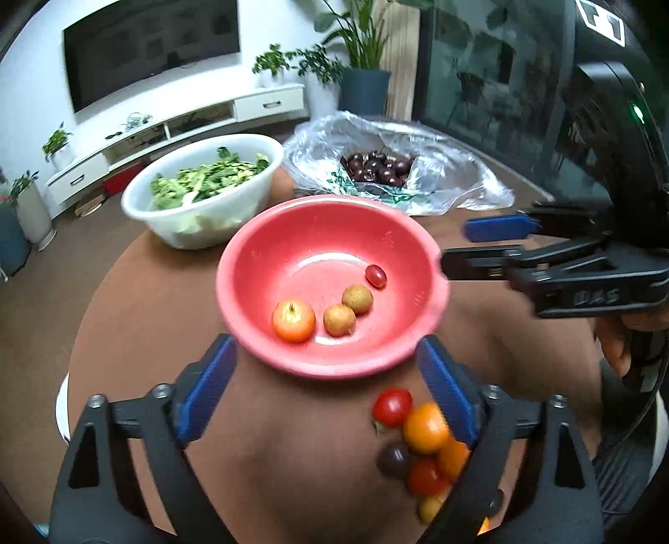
> What's the camera's distance to the brown counter at (126, 314)? No need to be exact.
About 23 cm.
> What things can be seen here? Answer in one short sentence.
There are two bowls, leafy greens, small fruits, a plastic bag of dark fruits, grippers, a table, potted plants, a TV and a white cabinet.
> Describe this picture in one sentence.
A gripper's jaws reach over a round brown table holding bowls, small fruits and a clear plastic bag, with a second gripper at the right and a living room behind.
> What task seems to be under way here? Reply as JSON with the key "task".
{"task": "moving small fruits on a table with hand-held grippers, probably sorting them into or out of a bowl"}
